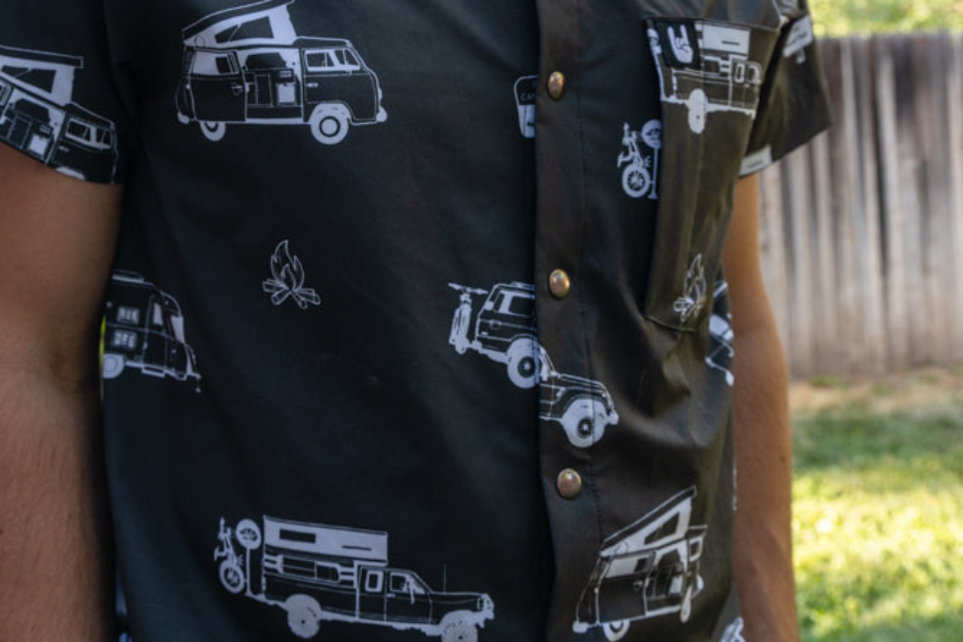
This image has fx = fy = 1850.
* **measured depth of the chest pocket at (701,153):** 86.6 cm
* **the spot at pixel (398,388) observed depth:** 76.7 cm
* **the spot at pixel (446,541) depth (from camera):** 77.3 cm
